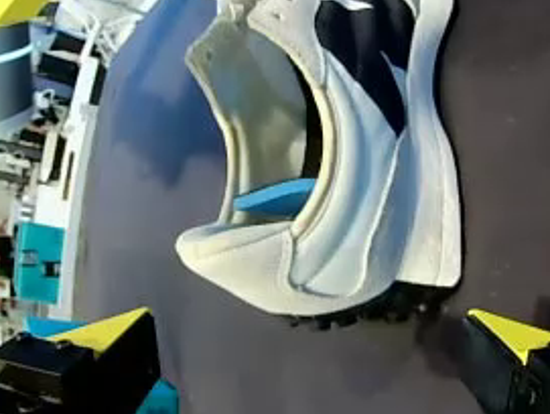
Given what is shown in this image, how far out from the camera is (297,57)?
0.159 meters

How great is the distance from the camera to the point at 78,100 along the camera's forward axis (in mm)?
3605

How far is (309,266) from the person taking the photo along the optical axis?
161 mm

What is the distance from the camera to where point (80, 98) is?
3609 millimetres

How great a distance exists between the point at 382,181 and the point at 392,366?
0.109 m

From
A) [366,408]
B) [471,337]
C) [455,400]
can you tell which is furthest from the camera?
[366,408]

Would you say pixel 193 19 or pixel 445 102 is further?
pixel 193 19

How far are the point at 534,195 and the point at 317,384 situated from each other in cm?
17.5

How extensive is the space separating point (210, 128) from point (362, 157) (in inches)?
11.95

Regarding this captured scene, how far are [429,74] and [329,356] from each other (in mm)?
176

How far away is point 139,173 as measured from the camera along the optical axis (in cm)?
62.1

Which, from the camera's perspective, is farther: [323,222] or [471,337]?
[323,222]

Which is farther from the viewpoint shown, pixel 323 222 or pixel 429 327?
pixel 429 327

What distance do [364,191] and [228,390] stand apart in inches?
9.89

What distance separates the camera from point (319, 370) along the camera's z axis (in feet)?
0.855

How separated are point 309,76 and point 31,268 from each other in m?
1.506

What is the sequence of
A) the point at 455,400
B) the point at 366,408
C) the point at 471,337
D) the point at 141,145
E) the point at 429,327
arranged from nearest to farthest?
1. the point at 471,337
2. the point at 455,400
3. the point at 429,327
4. the point at 366,408
5. the point at 141,145

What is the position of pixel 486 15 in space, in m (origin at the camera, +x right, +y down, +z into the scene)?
(0.113, -0.102, 0.194)

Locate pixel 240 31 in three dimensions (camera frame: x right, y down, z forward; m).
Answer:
(-0.019, -0.090, 0.209)

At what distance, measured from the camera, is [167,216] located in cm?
50.0

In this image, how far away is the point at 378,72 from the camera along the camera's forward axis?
0.581 feet

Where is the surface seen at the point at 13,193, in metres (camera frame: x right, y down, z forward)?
(-3.890, -0.082, 5.526)

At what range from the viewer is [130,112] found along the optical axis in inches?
29.13
